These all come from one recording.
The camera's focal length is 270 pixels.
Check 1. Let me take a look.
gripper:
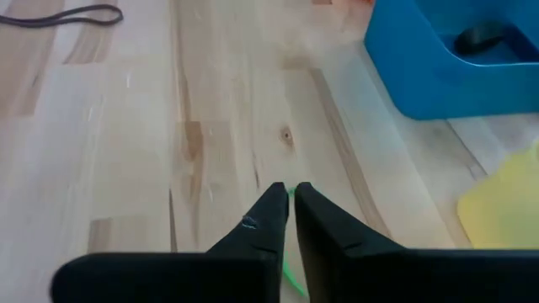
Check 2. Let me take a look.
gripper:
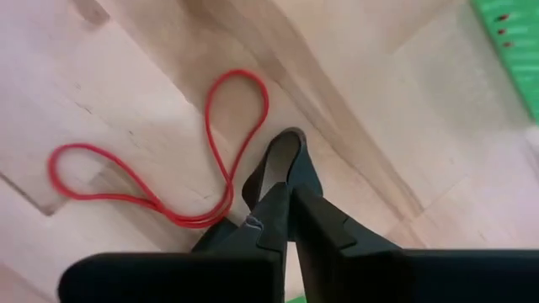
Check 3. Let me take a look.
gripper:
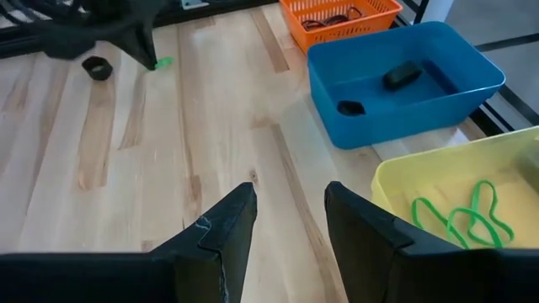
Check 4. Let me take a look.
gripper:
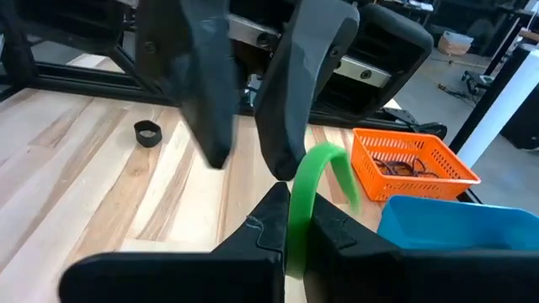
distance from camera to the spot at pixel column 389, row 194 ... 36.9 centimeters
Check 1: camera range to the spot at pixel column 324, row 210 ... 7.9 centimeters
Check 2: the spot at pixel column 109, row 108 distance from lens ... 12.3 centimeters
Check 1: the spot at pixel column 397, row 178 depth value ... 19.6 centimeters
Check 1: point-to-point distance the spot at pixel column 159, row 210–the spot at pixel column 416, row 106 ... 20.1 centimeters
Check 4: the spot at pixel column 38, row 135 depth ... 38.1 centimeters
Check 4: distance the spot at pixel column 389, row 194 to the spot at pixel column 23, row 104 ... 57.3 centimeters
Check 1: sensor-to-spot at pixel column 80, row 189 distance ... 16.2 centimeters
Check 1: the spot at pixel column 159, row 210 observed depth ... 16.2 centimeters
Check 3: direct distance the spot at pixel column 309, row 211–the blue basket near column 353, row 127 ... 9.8 centimeters
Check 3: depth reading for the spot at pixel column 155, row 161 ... 33.4 centimeters
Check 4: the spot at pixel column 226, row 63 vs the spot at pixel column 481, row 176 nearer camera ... the spot at pixel column 226, row 63
